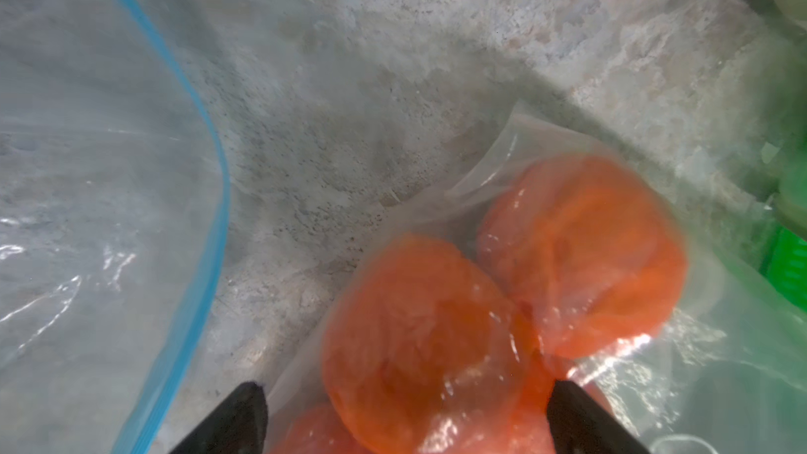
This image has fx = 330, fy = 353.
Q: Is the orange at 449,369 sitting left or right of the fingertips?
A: Right!
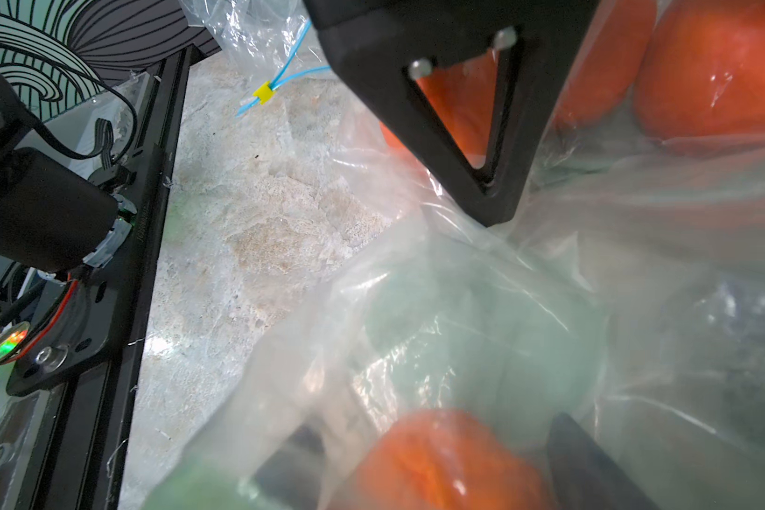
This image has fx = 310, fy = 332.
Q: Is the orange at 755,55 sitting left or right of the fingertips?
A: Right!
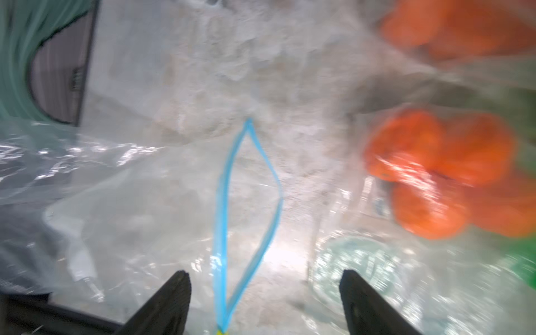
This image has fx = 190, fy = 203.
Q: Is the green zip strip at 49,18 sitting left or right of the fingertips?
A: Left!
